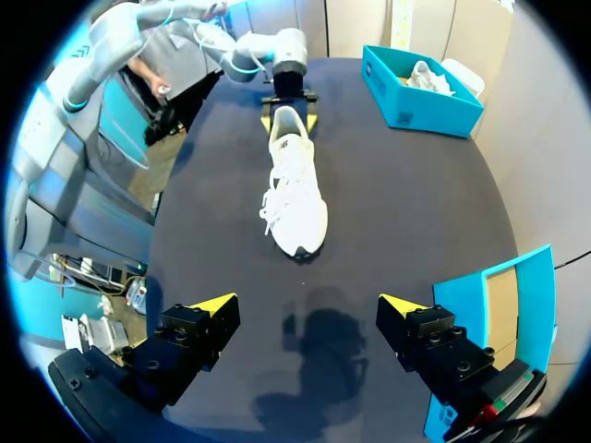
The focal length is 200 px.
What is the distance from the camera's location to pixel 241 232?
374mm

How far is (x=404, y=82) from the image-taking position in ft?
1.79

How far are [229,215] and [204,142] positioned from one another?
29.3 cm

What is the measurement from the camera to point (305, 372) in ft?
0.89

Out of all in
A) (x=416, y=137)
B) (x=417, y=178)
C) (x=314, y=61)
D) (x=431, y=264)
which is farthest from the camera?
(x=314, y=61)

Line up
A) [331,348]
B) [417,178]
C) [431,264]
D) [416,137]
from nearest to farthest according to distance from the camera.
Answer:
1. [331,348]
2. [431,264]
3. [417,178]
4. [416,137]

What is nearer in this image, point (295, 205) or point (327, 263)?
point (295, 205)

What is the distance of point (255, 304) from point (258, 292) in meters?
0.02

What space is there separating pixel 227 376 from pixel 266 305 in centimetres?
17.7

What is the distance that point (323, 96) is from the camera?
1.705 feet

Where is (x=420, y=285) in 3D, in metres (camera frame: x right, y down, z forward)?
(0.207, 0.109, 0.306)

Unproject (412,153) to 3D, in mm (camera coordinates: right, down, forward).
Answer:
(258, -183, 412)

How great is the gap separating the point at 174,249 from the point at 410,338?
46.9 centimetres

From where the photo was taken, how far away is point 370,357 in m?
0.27

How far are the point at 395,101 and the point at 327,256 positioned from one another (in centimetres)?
40.4

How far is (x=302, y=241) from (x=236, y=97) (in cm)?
63.4

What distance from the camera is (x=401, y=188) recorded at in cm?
37.9

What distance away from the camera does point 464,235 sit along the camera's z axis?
0.33 m

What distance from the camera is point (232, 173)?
430 mm

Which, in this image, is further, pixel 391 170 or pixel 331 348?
pixel 391 170

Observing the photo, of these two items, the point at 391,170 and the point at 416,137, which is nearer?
the point at 391,170

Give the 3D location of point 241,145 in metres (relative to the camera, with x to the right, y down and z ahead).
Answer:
(-0.179, -0.217, 0.464)

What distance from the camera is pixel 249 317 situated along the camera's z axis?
31.3 cm
